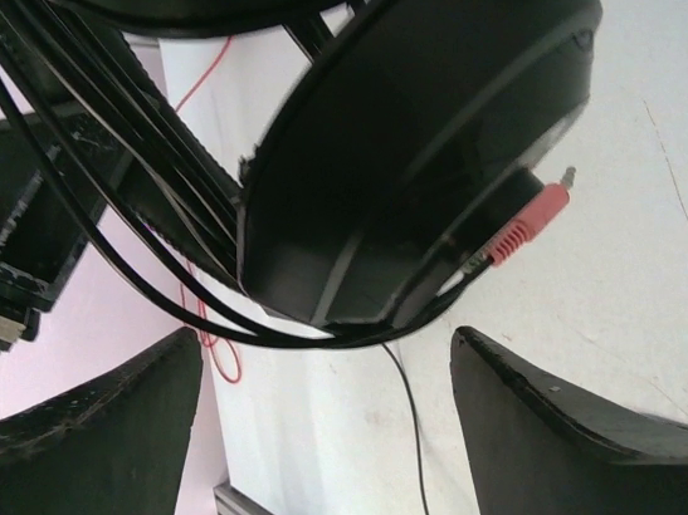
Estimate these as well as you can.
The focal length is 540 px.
[INFO] viewer distance to the ear cup located at (438, 97): 78 mm
[INFO] the ear cup located at (438, 97) left-right relation to gripper: right
